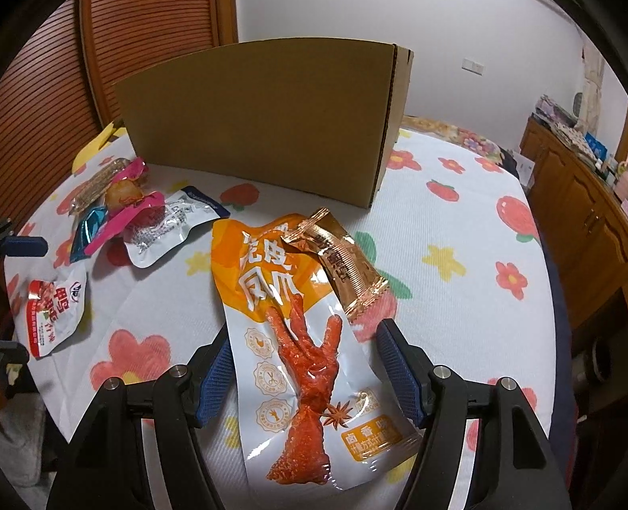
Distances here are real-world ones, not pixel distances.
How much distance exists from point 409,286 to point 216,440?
0.443 feet

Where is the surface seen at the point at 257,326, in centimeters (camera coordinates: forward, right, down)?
(10.7, -2.6, 3.2)

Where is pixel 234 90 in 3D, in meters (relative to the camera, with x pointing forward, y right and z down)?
(0.141, -0.056, -0.118)

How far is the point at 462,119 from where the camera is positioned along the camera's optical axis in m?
1.52

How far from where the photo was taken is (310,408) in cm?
8.5

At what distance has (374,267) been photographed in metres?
0.15

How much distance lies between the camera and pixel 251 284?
0.394 ft

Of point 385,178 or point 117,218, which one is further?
point 385,178

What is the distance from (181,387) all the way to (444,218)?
8.15 inches

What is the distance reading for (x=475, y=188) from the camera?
0.22m

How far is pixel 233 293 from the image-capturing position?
4.58 inches

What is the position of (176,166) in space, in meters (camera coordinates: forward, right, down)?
(0.234, -0.155, -0.101)

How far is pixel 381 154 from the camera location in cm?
14.8

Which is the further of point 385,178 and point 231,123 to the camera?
point 385,178

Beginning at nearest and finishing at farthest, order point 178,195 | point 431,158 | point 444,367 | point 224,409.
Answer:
point 444,367, point 224,409, point 178,195, point 431,158

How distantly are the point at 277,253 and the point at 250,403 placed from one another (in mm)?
80

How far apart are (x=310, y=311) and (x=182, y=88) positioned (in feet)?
0.66

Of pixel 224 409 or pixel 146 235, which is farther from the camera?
pixel 146 235

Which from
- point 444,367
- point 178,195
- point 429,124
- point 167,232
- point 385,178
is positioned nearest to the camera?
point 444,367

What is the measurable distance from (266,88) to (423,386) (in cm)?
18.1

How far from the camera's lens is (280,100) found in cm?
13.9

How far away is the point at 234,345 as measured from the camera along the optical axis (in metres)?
0.10

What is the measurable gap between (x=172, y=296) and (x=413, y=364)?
0.14 meters
